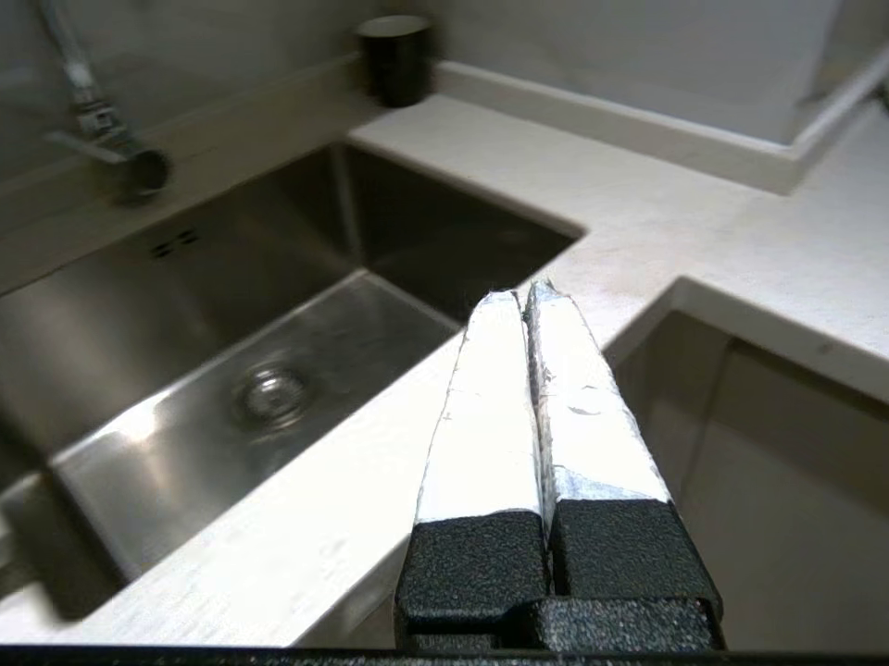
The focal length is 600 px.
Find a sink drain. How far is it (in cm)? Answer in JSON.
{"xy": [271, 391], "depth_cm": 73.5}
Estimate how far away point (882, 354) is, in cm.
43.6
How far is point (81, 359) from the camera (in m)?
0.643
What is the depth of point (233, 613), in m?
0.312
